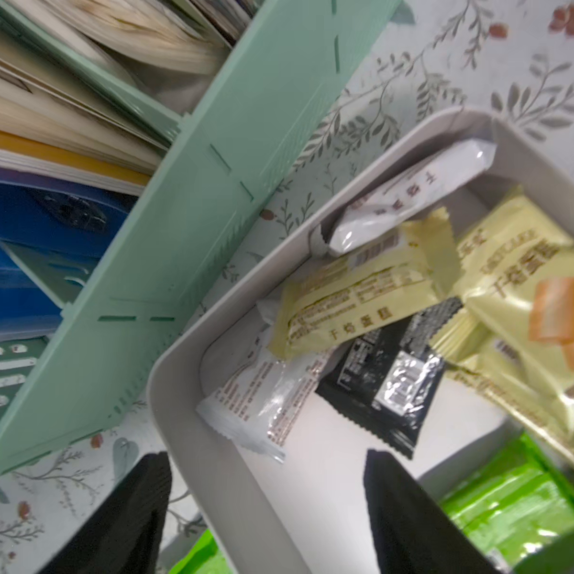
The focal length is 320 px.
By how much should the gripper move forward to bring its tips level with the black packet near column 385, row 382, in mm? about 61 millimetres
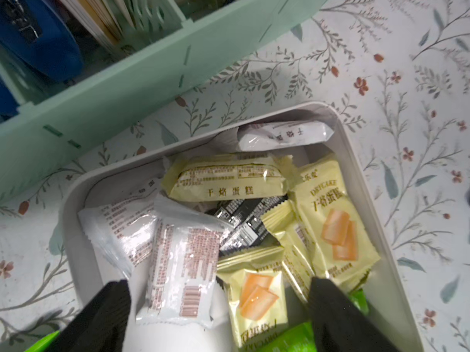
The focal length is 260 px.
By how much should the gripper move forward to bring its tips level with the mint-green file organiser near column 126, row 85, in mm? about 70 millimetres
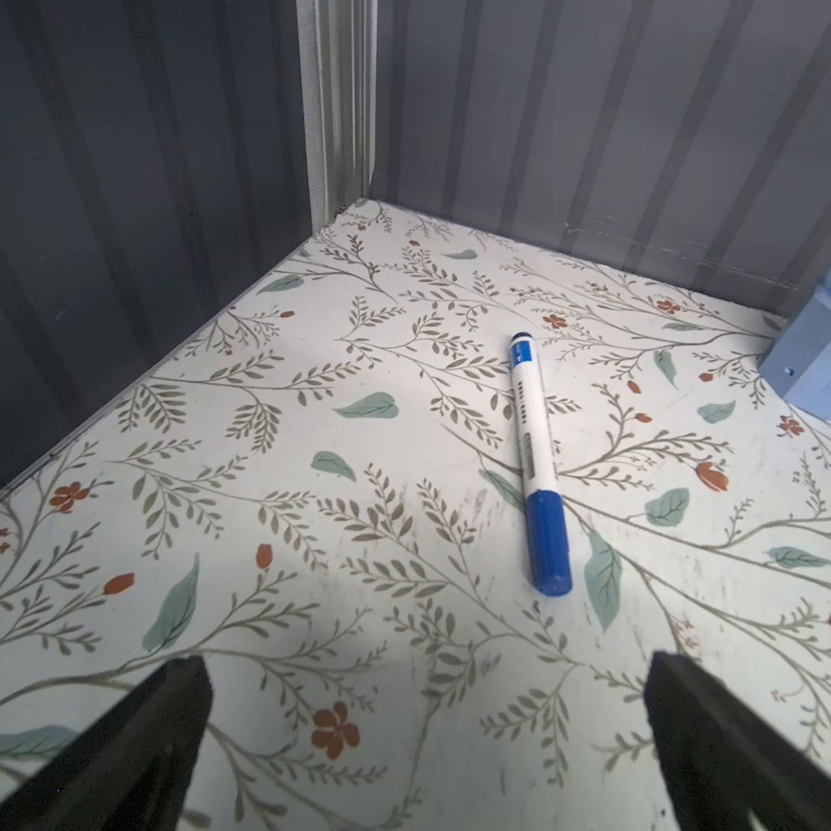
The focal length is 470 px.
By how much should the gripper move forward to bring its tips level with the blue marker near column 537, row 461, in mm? about 115 millimetres
